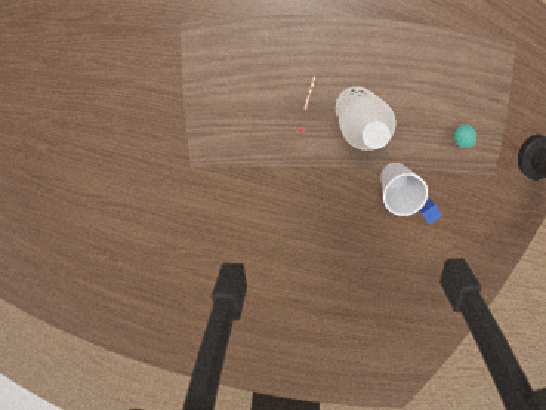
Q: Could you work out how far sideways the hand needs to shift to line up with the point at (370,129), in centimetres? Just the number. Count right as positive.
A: 5.1
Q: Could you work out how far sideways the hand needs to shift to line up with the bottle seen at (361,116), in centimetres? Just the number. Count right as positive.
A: 4.6
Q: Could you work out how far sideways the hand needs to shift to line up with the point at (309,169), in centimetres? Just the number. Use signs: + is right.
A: -1.3
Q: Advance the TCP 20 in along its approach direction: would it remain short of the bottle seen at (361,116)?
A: no
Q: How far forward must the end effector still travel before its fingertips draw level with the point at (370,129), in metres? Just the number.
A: 0.241
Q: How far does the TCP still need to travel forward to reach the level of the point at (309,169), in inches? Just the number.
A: 16.7
